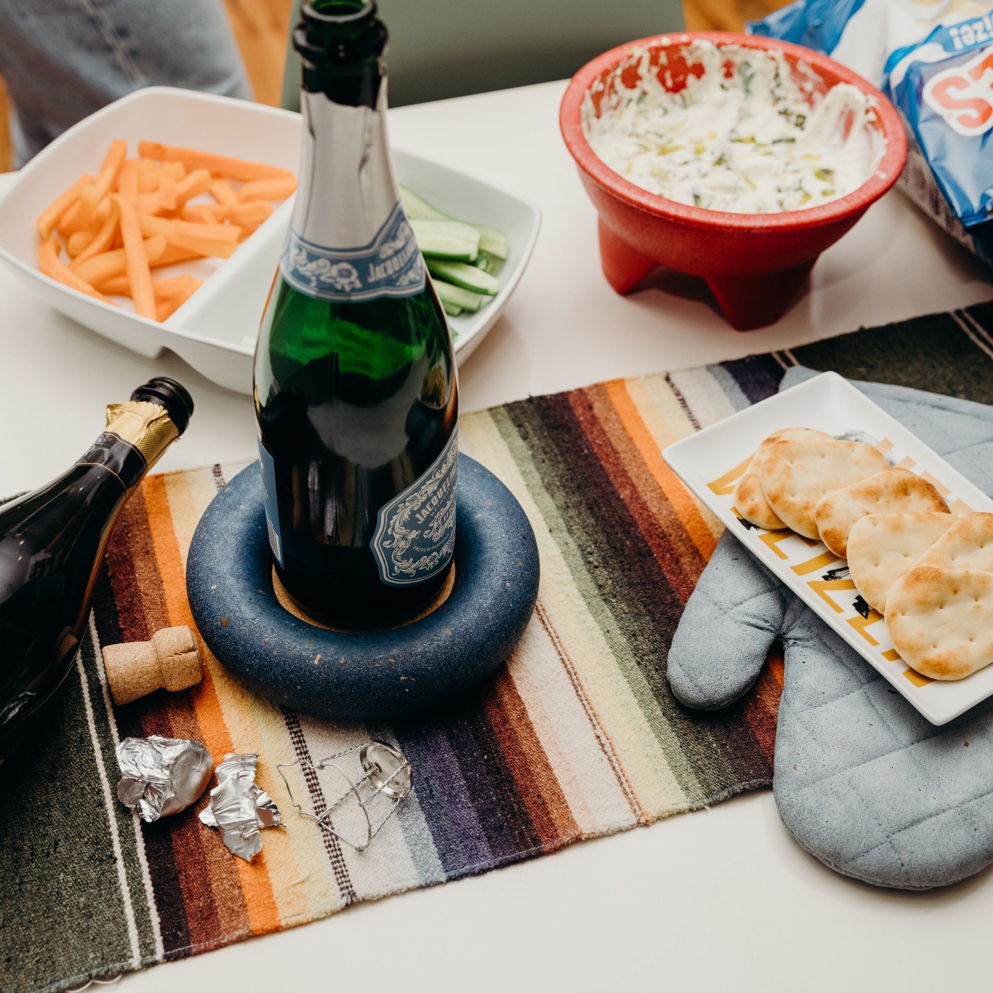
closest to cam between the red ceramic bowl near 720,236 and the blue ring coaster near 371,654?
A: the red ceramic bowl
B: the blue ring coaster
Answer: B: the blue ring coaster
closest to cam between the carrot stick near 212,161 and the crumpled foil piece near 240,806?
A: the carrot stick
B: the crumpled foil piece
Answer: B: the crumpled foil piece
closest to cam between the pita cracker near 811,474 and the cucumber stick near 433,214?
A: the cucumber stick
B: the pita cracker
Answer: B: the pita cracker
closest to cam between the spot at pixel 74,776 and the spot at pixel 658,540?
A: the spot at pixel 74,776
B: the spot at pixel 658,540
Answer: A: the spot at pixel 74,776
